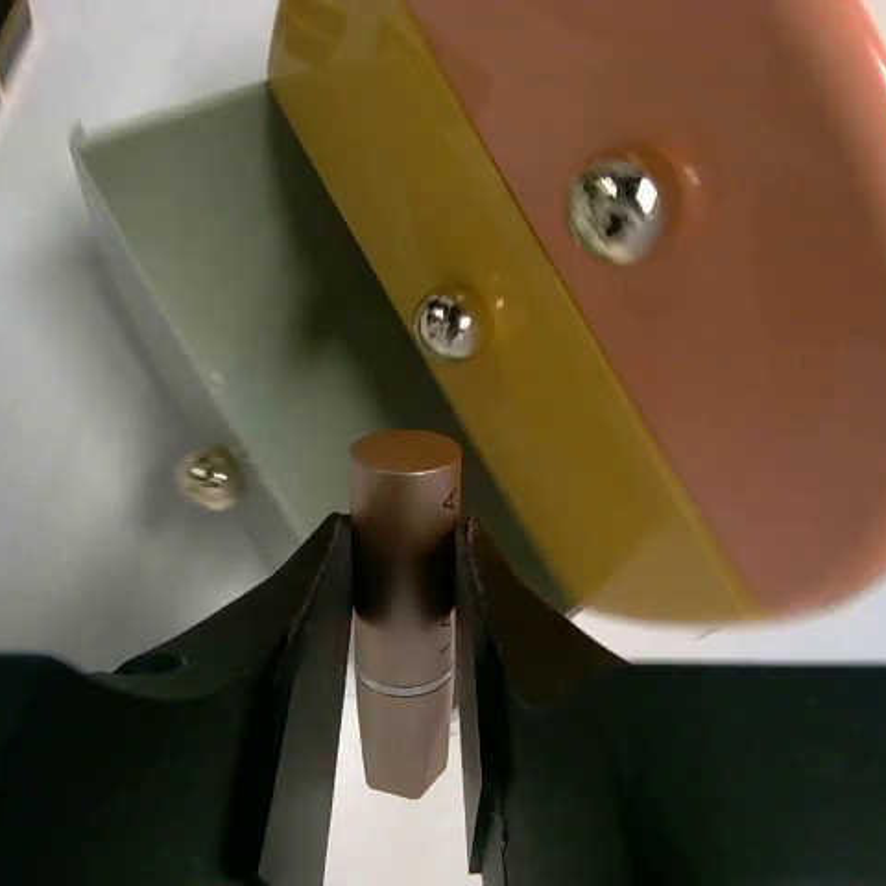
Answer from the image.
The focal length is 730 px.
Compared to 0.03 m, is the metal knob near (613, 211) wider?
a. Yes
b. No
b.
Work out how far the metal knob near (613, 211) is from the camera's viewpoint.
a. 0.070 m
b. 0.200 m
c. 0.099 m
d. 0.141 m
d.
